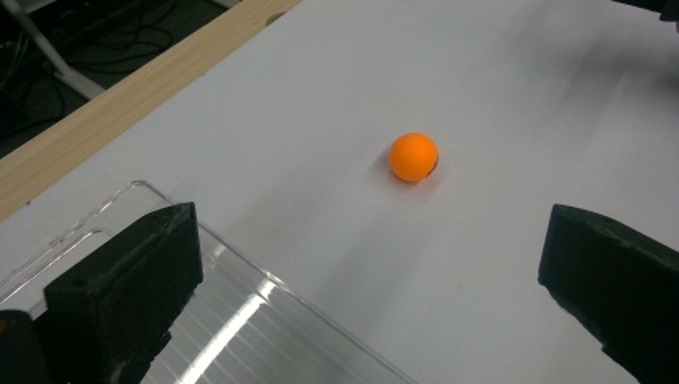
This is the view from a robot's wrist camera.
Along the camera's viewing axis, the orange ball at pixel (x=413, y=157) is 277 mm out.
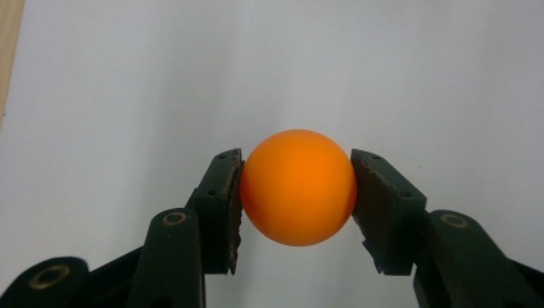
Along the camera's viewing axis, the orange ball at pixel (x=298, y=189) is 76 mm out.
